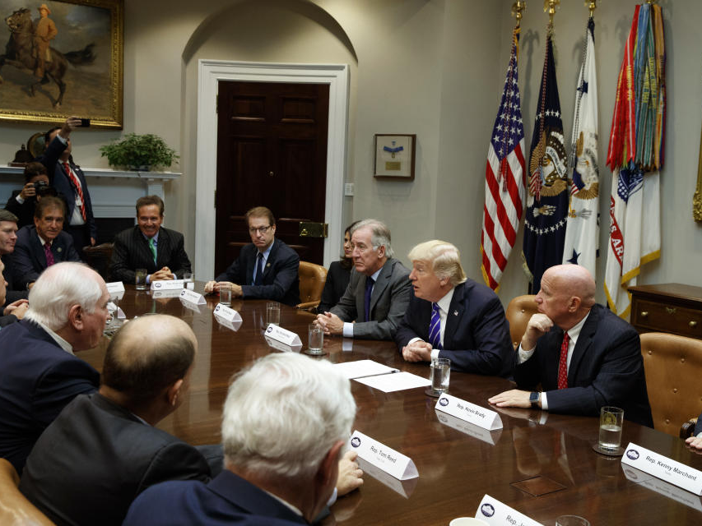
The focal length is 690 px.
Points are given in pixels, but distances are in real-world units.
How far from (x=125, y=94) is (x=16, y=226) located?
2787 mm

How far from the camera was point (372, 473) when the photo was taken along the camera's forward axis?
179 centimetres

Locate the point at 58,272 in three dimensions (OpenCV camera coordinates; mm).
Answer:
(-927, 30, 2218)

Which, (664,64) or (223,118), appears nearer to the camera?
(664,64)

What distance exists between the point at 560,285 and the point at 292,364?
1673 mm

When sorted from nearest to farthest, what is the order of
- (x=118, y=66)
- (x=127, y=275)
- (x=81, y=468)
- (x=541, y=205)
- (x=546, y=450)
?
(x=81, y=468)
(x=546, y=450)
(x=127, y=275)
(x=541, y=205)
(x=118, y=66)

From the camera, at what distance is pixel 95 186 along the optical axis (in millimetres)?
6576

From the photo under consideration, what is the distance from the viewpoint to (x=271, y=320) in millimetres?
3659

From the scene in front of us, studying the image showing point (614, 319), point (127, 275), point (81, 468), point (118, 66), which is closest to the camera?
point (81, 468)

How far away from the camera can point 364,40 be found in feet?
21.9

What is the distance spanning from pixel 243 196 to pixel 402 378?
485 cm

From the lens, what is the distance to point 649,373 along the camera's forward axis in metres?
2.92

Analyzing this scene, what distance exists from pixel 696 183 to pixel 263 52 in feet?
14.3

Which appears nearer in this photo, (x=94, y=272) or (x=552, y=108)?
(x=94, y=272)

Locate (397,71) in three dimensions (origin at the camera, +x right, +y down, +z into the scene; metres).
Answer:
(0.43, -1.80, 6.50)

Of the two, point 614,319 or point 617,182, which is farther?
point 617,182

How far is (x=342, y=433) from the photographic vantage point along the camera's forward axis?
1.16 metres

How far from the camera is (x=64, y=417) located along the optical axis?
1.56 meters

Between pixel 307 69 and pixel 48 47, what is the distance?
2434mm

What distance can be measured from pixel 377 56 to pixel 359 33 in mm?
304

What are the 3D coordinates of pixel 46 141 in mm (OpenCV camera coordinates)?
(-2684, -1070, 6179)

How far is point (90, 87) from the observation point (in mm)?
6719

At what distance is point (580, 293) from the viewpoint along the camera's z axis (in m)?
2.61
